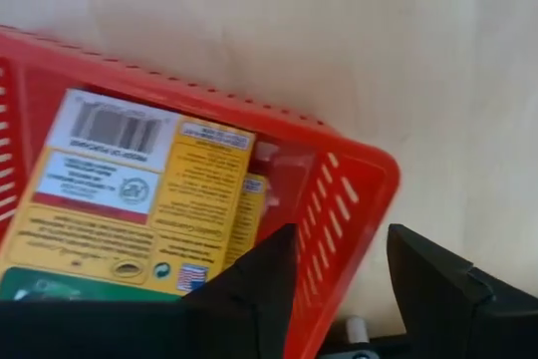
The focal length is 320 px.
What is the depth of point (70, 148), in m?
0.11
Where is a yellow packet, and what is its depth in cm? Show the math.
Position in the image: (117, 235)
Endpoints: (25, 191), (227, 241)
Apparent span = sqrt((227 - 25)^2 + (241 - 191)^2) = 208 px
Real span: about 6.8 cm
Depth = focal length * real span / apparent span = 320 * 6.8 / 208 = 10.5 cm
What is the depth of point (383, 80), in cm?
12.8
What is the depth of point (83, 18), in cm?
11.6
